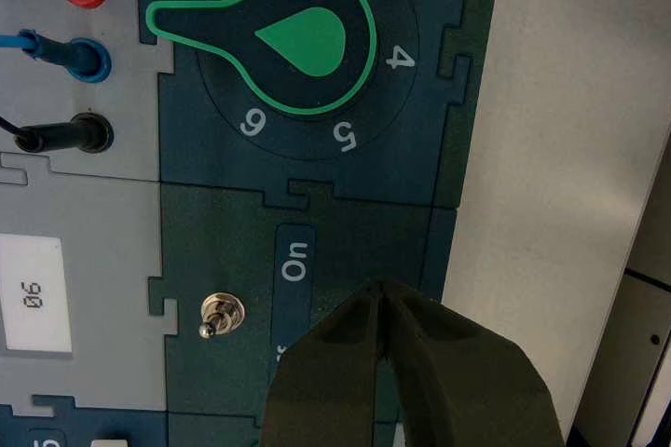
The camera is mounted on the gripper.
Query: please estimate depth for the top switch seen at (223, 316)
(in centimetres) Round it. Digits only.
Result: 15
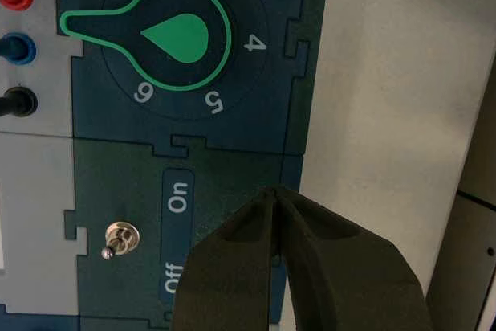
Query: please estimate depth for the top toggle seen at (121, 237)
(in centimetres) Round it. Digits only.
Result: 17
